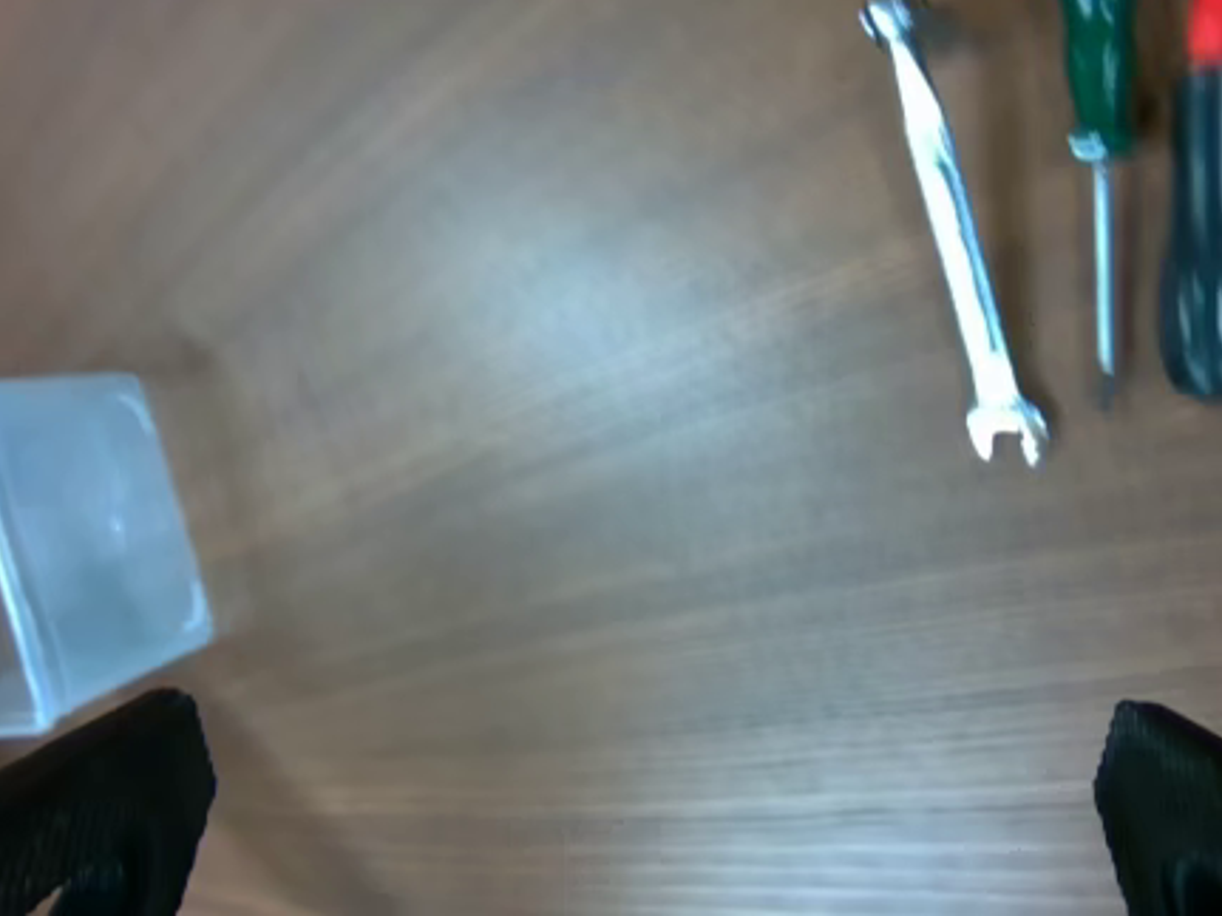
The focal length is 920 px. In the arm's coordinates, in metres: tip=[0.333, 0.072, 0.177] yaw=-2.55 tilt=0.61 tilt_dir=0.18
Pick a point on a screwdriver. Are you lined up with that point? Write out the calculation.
Screwdriver: at (1098, 80)
Going straight down, the gripper lands at: (1029, 420)
Offset right in the image ~ 0.011 m
Offset up in the image ~ 0.086 m
Image right, in the arm's axes = (cos(yaw), sin(yaw)) = (cos(-2.55), sin(-2.55)) = (-0.830, -0.558)
Image up, in the arm's axes = (-sin(yaw), cos(yaw)) = (0.558, -0.830)
Move = offset right * image right + offset up * image up = 0.011 * (-0.830, -0.558) + 0.086 * (0.558, -0.830) = (0.039, -0.078) m
Target = tip + move = (0.333, 0.072) + (0.039, -0.078) = (0.372, -0.006) m
Distance to move = sqrt(0.039**2 + (-0.078)**2) = 0.087 m
Lined up (within 0.02 m)? 0.087 >= 0.02, so no
